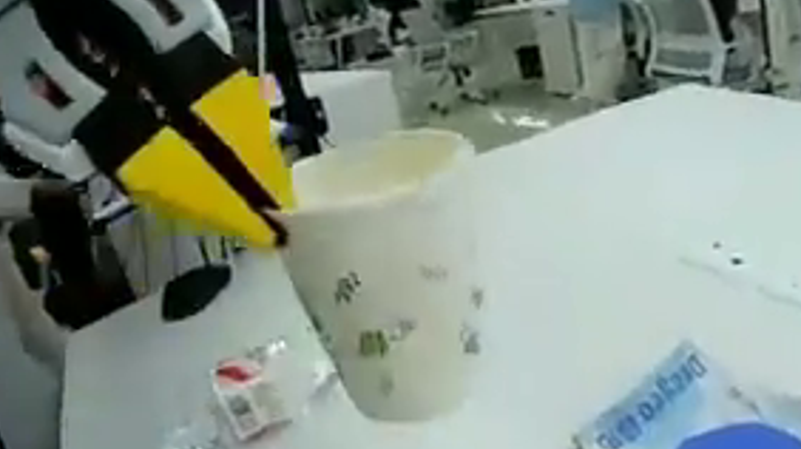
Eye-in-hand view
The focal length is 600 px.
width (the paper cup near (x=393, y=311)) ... 5.4 cm
